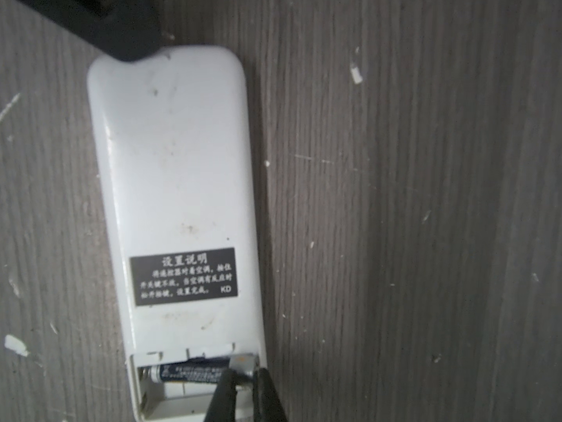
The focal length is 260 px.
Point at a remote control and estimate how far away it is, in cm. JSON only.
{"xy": [172, 176], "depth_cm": 8.9}
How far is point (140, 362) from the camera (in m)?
0.097
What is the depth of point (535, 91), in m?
0.106
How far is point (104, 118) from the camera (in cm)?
8.7
